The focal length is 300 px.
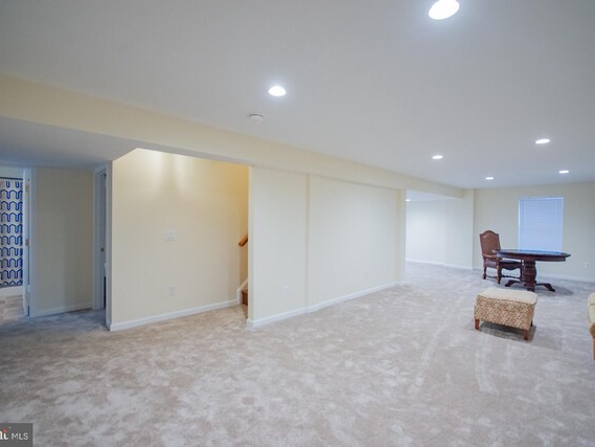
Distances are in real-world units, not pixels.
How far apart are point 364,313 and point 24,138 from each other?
14.1 ft

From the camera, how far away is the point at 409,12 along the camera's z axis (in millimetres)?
1349

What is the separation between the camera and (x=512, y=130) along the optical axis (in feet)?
10.1

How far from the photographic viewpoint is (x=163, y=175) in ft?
13.0

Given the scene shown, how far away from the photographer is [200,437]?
5.92 ft

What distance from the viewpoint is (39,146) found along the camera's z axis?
2847 mm

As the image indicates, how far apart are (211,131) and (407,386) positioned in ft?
9.64

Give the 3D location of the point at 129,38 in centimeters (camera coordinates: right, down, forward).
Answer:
(-89, -98, 156)

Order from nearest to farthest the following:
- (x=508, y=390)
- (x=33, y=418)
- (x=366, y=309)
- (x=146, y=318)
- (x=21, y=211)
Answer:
(x=33, y=418) → (x=508, y=390) → (x=146, y=318) → (x=366, y=309) → (x=21, y=211)

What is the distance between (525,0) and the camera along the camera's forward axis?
127 centimetres

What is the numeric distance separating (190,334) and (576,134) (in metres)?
4.77

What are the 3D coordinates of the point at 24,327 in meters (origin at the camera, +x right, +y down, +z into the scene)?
(-3.37, 1.28, 3.64)

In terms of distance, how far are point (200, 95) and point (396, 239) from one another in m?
5.14

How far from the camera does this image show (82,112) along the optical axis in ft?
7.49

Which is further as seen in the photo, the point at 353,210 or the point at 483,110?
the point at 353,210

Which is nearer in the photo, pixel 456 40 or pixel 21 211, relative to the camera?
pixel 456 40

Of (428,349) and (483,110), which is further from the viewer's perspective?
(428,349)

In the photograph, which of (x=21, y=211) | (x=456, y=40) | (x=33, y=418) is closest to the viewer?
(x=456, y=40)

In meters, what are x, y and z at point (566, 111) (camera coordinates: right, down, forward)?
(2.28, -0.95, 2.54)

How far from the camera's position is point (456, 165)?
198 inches

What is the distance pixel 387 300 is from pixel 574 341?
2319mm

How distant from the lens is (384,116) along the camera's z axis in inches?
107

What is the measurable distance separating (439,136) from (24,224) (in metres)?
5.89
